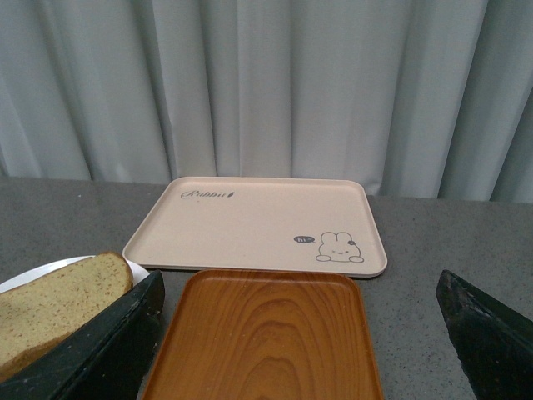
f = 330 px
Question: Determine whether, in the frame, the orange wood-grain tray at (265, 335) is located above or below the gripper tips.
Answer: below

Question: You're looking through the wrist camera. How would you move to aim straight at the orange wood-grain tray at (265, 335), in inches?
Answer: 0.4 in to the left, 9.5 in down

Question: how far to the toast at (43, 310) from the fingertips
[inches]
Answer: ~12.7 in

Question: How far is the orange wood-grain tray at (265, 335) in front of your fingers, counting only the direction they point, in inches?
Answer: ~6.7 in

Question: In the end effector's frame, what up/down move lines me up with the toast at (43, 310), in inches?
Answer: 7.0 in down

